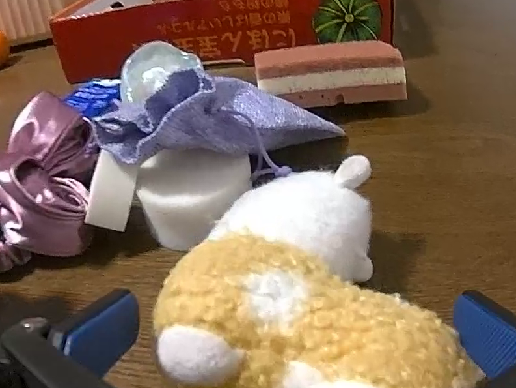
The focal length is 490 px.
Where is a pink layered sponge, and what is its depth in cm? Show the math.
Location: (330, 75)
Edge pixels: (256, 81), (404, 69)
Apparent span = √((404 - 256)² + (81 - 69)²) = 148 px
True span ≈ 9.7 cm
Depth = focal length · true span / apparent span = 490 · 9.7 / 148 = 32.1 cm
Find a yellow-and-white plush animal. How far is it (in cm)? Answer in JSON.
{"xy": [297, 297], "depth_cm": 13.3}
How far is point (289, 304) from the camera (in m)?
0.131
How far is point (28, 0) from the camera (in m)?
0.557
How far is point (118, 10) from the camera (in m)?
0.397
